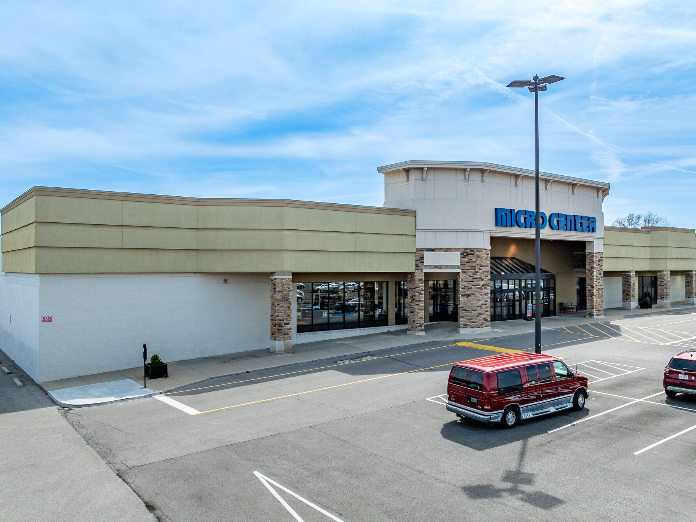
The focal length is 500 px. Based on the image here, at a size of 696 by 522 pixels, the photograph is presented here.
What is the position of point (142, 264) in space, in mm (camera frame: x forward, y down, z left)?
(23072, 161, 9319)

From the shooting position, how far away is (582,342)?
27.7 meters

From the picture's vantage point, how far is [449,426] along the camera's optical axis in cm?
1384

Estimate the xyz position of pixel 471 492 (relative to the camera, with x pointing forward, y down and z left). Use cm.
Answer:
(977, 454, -244)

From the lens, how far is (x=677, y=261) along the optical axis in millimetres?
47315

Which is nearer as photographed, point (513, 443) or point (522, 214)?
point (513, 443)

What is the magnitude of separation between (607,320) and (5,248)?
39564 mm

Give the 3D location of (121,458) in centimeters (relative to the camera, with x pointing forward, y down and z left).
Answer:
(1217, 471, 541)

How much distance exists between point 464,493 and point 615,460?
407cm

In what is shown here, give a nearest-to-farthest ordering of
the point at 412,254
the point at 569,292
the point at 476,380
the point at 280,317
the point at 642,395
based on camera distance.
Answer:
the point at 476,380 < the point at 642,395 < the point at 280,317 < the point at 412,254 < the point at 569,292

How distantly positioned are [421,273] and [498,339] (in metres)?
5.98

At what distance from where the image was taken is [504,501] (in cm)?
936

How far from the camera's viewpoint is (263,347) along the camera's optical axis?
88.3 feet

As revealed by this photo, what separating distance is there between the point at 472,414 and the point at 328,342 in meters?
15.7

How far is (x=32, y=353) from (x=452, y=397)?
18.1 m

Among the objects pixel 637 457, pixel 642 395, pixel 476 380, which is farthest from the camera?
pixel 642 395

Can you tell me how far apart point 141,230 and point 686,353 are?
22.2 meters

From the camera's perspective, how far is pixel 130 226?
2285 cm

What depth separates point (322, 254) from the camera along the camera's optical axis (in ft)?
87.3

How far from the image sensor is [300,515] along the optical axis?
29.6ft

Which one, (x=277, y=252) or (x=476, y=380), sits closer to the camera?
(x=476, y=380)

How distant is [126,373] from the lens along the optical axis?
22.0 meters

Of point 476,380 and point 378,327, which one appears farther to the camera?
point 378,327
